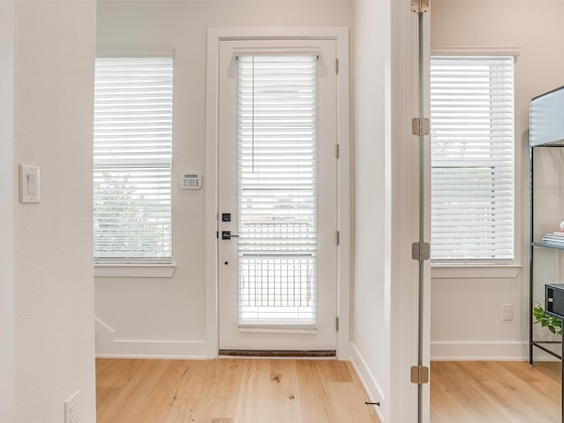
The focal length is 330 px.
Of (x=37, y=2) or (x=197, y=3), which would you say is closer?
(x=37, y=2)

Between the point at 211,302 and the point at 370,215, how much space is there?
143cm

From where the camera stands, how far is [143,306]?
271 cm

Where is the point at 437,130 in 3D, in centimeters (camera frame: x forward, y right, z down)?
(276, 126, -66)

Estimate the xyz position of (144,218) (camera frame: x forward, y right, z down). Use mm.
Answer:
(2716, -1128, 61)

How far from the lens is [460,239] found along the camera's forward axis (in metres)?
2.75

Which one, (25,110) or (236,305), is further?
(236,305)

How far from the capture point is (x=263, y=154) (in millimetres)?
2710

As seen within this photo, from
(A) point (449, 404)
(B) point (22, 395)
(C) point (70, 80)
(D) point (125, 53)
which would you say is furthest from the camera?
(D) point (125, 53)

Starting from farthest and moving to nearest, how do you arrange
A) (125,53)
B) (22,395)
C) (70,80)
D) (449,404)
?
1. (125,53)
2. (449,404)
3. (70,80)
4. (22,395)

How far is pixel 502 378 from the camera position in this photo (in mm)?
2427

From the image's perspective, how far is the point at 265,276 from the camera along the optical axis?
106 inches

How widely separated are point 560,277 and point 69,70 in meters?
3.52

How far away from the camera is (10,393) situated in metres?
1.00

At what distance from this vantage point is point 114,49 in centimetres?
270

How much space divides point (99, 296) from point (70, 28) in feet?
6.86

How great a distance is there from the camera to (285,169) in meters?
2.71

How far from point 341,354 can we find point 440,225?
1.31 m

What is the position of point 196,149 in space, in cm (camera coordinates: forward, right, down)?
(270, -70, -50)

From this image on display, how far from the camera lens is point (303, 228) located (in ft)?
8.91

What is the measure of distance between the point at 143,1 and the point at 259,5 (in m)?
0.94

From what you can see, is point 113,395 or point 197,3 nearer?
point 113,395

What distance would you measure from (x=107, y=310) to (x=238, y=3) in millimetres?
2718
